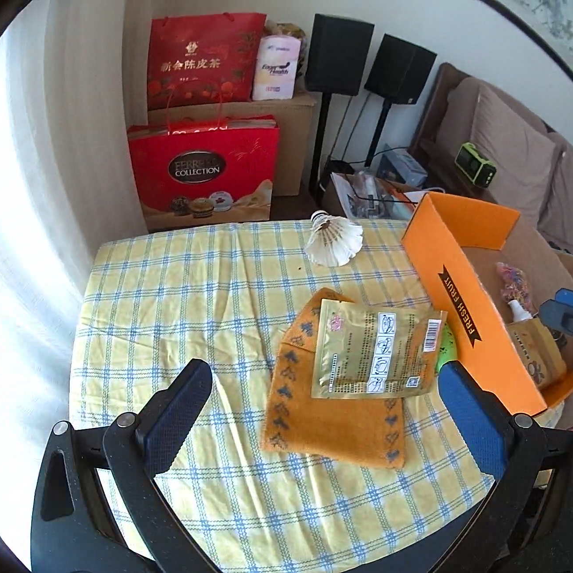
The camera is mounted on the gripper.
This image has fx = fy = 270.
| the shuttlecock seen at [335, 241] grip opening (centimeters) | 7 |
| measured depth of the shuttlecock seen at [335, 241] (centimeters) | 35 |
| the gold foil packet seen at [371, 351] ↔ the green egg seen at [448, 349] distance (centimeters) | 10 |
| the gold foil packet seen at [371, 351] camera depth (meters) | 0.23 |
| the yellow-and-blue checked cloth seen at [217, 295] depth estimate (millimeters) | 273 |
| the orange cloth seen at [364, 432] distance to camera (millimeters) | 206 |
